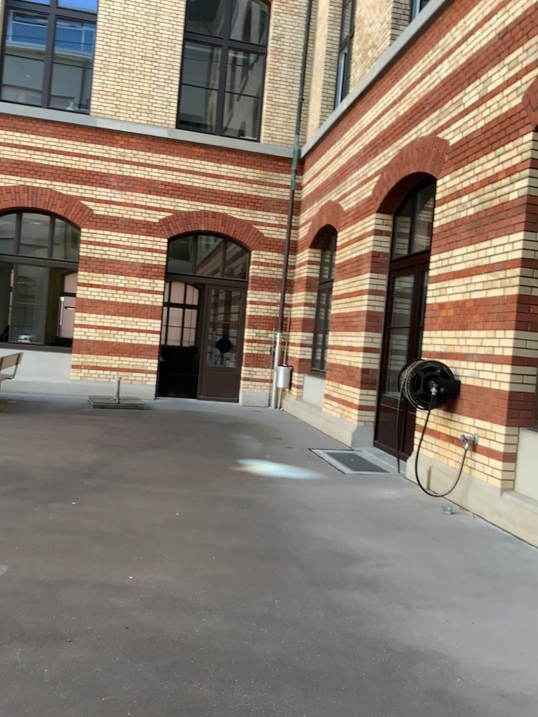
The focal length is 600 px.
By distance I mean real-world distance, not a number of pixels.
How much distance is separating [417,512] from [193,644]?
2608 millimetres

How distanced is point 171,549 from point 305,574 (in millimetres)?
876

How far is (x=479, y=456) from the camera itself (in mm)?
4980

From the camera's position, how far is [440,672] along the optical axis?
252cm

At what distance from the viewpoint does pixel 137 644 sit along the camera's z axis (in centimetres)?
260

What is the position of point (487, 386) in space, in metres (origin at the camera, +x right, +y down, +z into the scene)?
(1.81, 0.25, 4.99)

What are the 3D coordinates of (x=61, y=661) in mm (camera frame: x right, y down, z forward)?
(-854, 1247, 2447)

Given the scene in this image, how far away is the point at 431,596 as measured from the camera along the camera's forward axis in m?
3.27

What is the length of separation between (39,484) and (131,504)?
2.96ft

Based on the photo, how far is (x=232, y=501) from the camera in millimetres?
4859

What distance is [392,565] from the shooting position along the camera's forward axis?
3.68 meters

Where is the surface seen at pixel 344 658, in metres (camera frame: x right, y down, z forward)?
(0.32, 1.31, 2.58)

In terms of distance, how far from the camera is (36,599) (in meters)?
2.95

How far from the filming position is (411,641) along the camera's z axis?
2.77 metres

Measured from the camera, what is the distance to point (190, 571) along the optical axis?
11.2 feet
